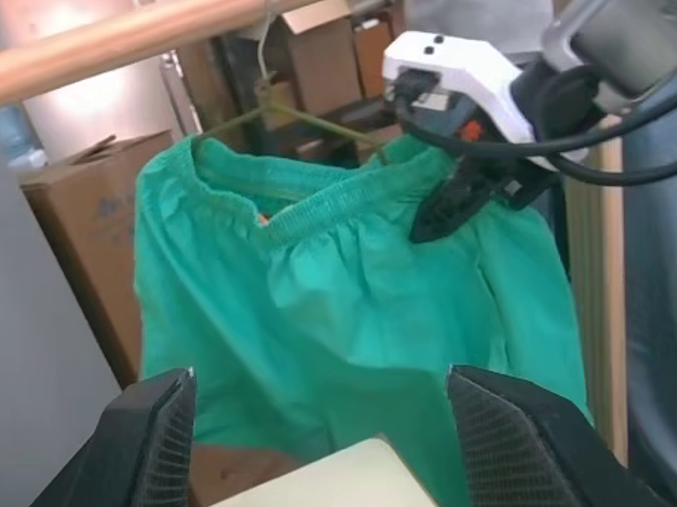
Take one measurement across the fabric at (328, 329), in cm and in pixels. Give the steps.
Real span ≈ 31.0 cm
Edges: (144, 331), (576, 328)
Span in pixels = sqrt((576 - 144)^2 + (331 - 328)^2) = 432 px
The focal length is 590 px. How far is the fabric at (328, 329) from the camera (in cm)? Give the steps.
Depth = focal length * real span / span in pixels = 590 * 31.0 / 432 = 42.3 cm
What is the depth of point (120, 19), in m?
0.346
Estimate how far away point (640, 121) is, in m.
0.275
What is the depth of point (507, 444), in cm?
8.0
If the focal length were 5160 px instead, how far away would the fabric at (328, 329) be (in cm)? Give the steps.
Depth = focal length * real span / span in pixels = 5160 * 31.0 / 432 = 370.3 cm
